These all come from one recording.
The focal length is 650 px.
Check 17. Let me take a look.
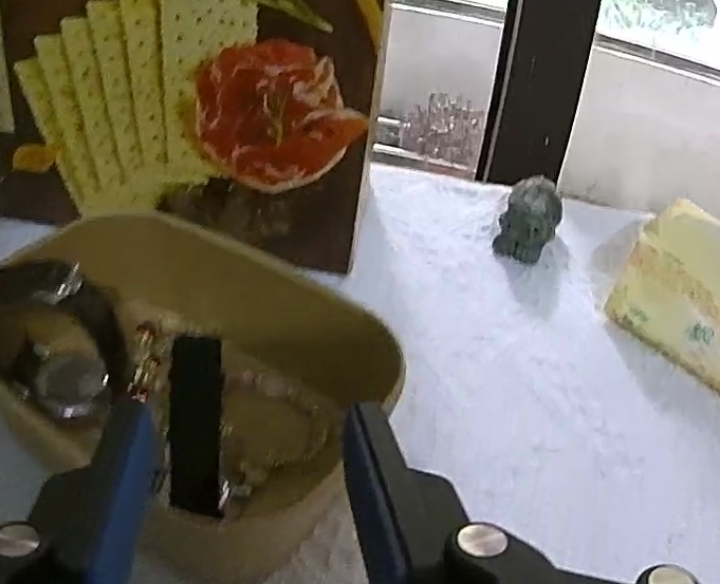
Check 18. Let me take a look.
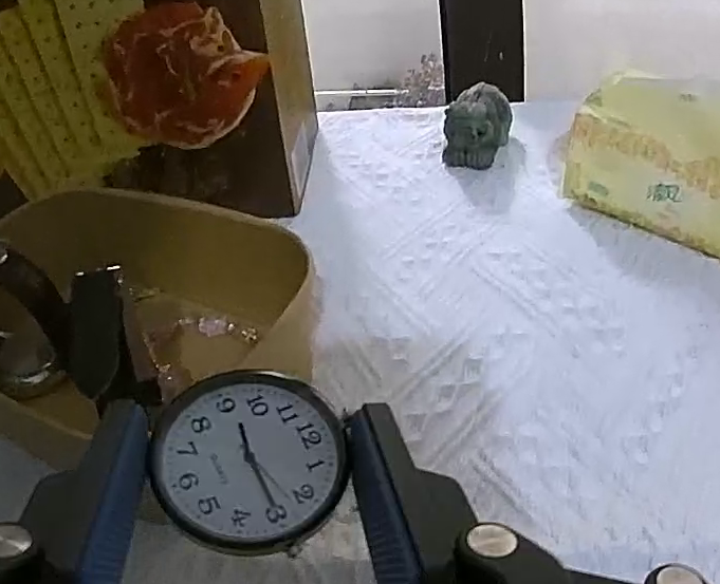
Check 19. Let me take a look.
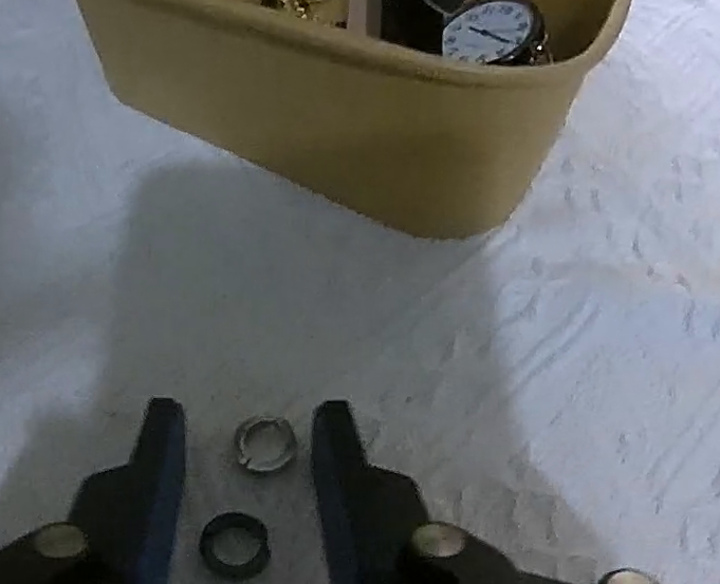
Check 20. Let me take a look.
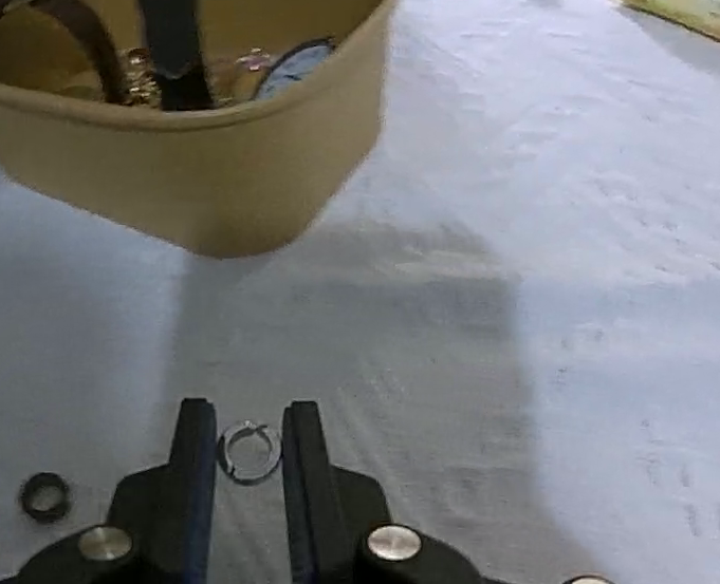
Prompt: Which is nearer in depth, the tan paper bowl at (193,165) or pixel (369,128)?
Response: The tan paper bowl at (193,165)

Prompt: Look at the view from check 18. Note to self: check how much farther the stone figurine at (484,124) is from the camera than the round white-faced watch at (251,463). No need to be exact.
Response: 246 mm

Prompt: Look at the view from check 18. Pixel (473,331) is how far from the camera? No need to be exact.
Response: 271 mm

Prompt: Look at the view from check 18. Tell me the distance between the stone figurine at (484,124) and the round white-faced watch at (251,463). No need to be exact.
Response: 292 mm

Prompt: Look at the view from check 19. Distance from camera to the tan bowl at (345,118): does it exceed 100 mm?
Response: Yes

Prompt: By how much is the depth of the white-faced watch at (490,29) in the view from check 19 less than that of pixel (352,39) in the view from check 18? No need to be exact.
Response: 1643 mm

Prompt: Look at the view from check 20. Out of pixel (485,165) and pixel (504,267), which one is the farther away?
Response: Pixel (485,165)

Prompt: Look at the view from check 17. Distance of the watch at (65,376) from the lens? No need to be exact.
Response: 255 mm

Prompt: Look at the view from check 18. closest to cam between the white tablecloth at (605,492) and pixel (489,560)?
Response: Pixel (489,560)

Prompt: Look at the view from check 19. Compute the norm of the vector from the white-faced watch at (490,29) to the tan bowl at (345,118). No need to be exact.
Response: 82 mm

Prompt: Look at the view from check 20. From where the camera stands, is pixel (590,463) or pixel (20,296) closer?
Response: Pixel (590,463)

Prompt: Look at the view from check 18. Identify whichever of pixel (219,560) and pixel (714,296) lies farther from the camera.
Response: Pixel (714,296)

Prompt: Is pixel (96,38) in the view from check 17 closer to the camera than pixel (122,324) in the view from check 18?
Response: No

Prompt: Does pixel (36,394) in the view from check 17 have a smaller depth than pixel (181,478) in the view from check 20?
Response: No

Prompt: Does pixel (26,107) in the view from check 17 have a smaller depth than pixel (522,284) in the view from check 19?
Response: No

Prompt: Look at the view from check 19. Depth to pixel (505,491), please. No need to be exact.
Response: 126 mm

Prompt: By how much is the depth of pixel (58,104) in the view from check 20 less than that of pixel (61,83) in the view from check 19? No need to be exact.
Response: 38 mm

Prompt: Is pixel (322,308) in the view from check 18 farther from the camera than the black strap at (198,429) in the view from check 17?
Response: Yes

